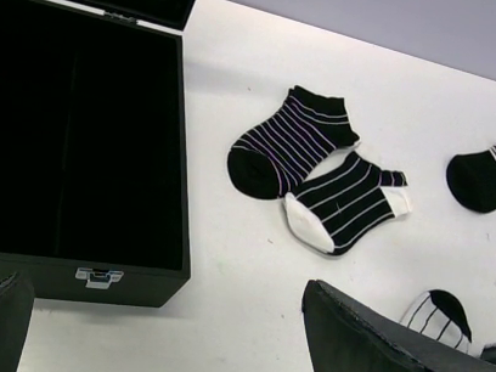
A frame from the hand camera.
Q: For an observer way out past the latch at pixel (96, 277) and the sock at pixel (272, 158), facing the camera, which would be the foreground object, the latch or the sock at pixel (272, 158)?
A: the sock
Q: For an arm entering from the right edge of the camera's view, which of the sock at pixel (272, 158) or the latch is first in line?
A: the sock
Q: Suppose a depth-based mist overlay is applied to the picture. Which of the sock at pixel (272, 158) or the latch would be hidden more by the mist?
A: the sock
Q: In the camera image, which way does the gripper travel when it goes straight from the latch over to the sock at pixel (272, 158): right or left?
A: right
